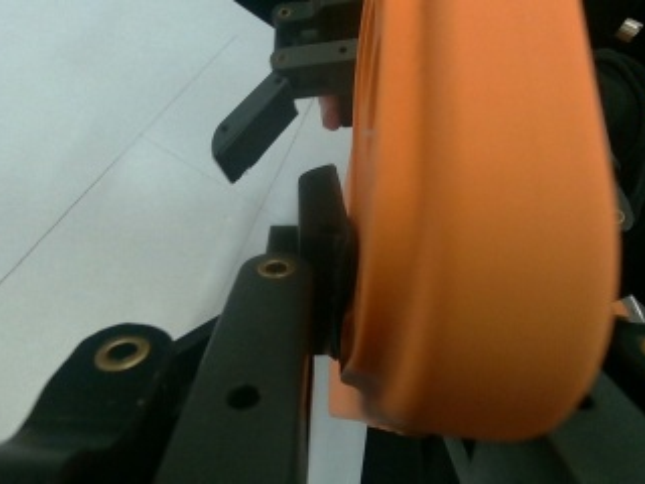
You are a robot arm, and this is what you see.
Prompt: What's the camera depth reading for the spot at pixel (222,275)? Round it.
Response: 10 inches

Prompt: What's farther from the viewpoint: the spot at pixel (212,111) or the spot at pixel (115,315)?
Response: the spot at pixel (212,111)

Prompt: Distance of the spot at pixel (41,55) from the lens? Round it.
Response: 11 inches

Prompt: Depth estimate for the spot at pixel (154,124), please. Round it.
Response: 12 inches

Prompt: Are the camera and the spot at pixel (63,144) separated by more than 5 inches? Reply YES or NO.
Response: YES

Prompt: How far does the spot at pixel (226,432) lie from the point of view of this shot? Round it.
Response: 2 inches

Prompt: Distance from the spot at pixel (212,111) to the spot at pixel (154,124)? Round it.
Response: 2 inches

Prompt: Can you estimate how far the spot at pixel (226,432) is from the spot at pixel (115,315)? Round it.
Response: 7 inches

